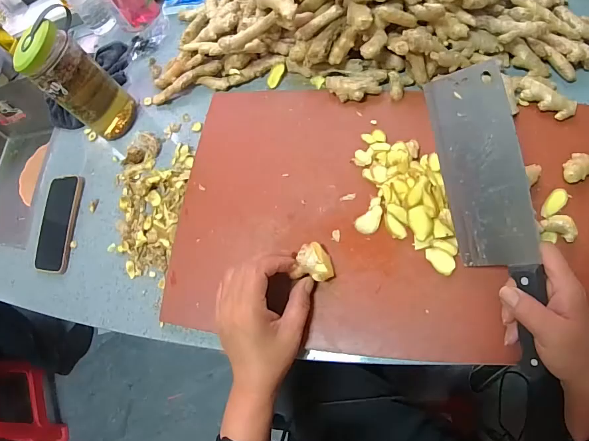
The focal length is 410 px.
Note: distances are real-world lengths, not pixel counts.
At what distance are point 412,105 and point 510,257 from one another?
0.704 ft

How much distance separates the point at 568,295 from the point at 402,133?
24.6 centimetres

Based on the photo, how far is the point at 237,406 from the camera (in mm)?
363

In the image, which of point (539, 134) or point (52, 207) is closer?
point (539, 134)

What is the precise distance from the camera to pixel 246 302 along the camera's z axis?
1.171 ft

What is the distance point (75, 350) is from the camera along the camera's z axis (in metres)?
1.350

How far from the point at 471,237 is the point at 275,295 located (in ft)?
0.656

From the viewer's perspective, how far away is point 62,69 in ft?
1.422

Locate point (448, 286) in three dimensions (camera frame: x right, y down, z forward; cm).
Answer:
(14.6, 6.4, 36.6)

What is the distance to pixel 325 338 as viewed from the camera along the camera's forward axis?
38.9cm

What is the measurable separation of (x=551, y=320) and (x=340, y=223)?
0.229 m

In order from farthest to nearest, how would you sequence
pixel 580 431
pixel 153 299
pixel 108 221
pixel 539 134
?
1. pixel 108 221
2. pixel 153 299
3. pixel 539 134
4. pixel 580 431

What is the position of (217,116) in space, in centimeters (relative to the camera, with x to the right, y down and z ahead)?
(-10.1, -13.3, 50.8)

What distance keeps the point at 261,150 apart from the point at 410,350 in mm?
275

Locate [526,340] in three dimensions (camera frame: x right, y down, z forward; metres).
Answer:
(0.199, 0.108, 0.302)

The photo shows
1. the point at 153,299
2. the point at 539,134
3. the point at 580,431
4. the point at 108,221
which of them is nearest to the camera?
the point at 580,431

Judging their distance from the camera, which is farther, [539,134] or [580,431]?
[539,134]

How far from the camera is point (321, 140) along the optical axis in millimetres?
454

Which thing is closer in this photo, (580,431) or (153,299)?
(580,431)

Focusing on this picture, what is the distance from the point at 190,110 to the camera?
21.31 inches

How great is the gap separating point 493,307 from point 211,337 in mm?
296

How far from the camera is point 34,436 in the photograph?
1203 mm

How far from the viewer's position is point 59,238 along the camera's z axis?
20.51 inches
